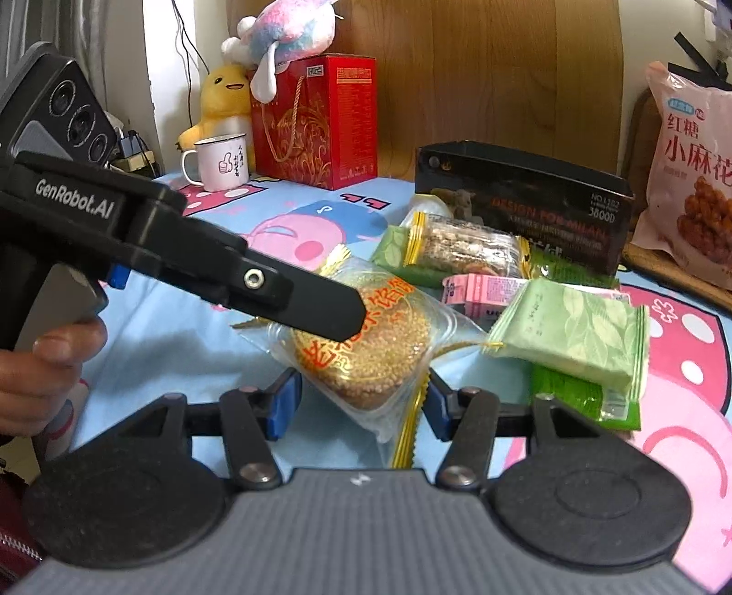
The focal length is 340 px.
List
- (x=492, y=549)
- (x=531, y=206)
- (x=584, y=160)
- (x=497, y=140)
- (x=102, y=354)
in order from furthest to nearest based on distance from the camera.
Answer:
(x=497, y=140) > (x=584, y=160) > (x=531, y=206) > (x=102, y=354) > (x=492, y=549)

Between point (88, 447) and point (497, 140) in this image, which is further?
point (497, 140)

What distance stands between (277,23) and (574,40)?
1.310ft

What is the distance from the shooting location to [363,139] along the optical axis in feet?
1.536

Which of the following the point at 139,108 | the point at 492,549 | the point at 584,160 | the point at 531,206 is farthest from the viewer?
the point at 139,108

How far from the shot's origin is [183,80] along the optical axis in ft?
2.145

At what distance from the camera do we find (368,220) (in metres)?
0.360

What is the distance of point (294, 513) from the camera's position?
46mm

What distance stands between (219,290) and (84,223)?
0.043 metres

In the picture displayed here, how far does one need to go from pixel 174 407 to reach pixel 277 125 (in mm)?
511

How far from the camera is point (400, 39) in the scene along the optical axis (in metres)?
0.406

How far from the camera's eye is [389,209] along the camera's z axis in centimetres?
38.7

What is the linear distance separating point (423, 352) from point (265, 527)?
0.091 m

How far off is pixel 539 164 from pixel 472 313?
8.83 inches

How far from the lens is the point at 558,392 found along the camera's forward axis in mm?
142

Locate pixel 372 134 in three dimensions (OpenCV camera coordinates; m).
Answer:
(0.024, -0.238, 0.475)

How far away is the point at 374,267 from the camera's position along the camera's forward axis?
16.5cm

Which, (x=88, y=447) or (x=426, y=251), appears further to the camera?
(x=426, y=251)

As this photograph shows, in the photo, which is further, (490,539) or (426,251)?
(426,251)

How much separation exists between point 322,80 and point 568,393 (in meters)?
0.438

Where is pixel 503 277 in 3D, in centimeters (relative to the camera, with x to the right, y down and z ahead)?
(9.3, -1.0, 20.2)

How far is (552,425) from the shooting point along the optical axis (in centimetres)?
7.1

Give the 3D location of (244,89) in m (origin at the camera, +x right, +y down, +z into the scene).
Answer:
(-0.193, -0.352, 0.492)
